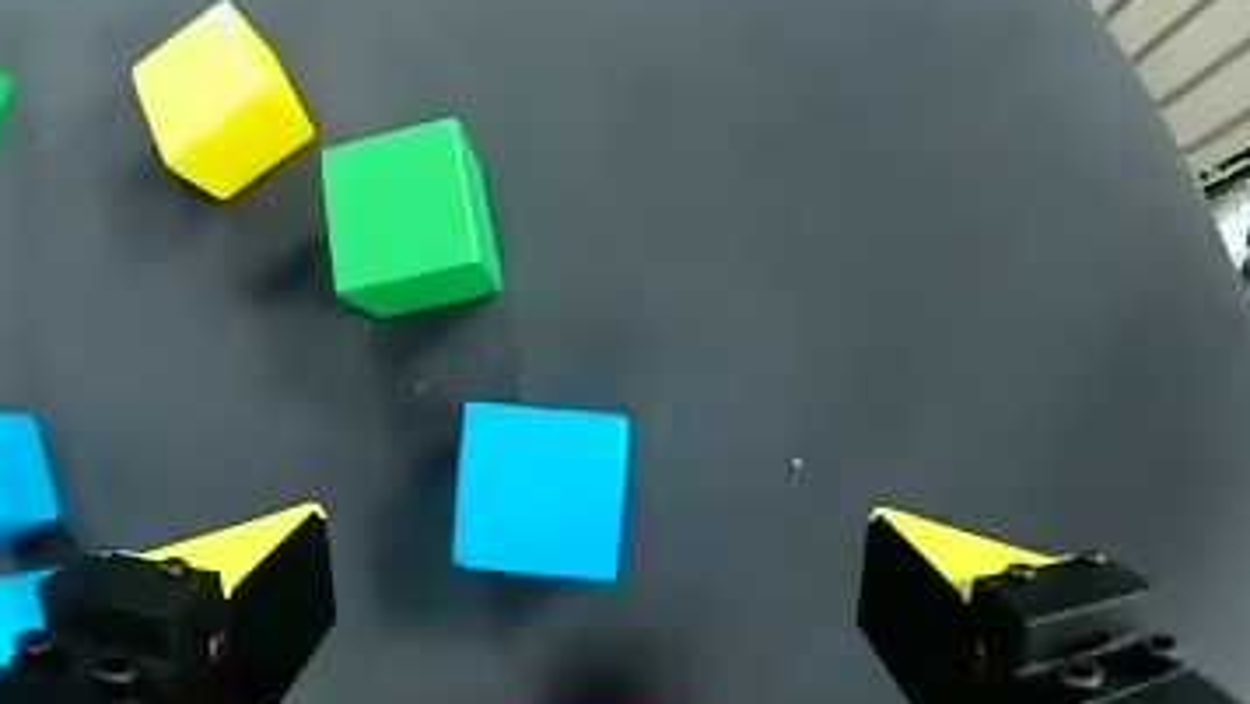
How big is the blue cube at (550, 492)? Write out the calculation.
Physical size ≈ 3.0 cm
Opposite edges: (456, 484), (624, 499)
Size in the image = sqrt((624 - 456)^2 + (499 - 484)^2) = 169 px
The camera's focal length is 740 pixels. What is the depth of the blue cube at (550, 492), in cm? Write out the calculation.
Distance = focal length * physical size / size in the image = 740 * 3.0 / 169 = 13.1 cm
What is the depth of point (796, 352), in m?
0.160
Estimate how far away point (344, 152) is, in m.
0.141
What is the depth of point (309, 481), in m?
0.155
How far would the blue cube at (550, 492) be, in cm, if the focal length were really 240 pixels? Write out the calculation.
Distance = focal length * physical size / size in the image = 240 * 3.0 / 169 = 4.3 cm
